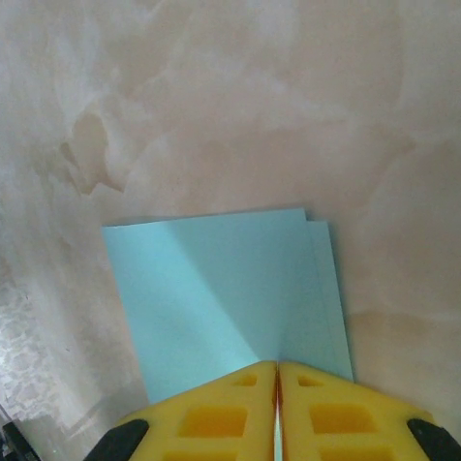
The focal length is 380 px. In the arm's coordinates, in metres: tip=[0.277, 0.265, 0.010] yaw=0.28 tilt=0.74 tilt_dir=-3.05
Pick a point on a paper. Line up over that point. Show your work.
Paper: at (225, 292)
Spot straight below the gripper: (281, 379)
Gap right in the picture ≈ -0.018 m
Gap up in the picture ≈ 0.019 m
Picture right, in the arm's axes = (cos(yaw), sin(yaw)) = (cos(0.28), sin(0.28)) = (0.961, 0.276)
Picture up, in the arm's axes = (-sin(yaw), cos(yaw)) = (-0.276, 0.961)
Move = gap right × picture right + gap up × picture up = -0.018 × (0.961, 0.276) + 0.019 × (-0.276, 0.961) = (-0.023, 0.013) m
New position = tip + move = (0.277, 0.265) + (-0.023, 0.013) = (0.254, 0.278) m
Distance to move = √((-0.023)² + 0.013²) = 0.026 m
Lined up before the move (within 0.02 m)? 0.026 ≥ 0.02, so no
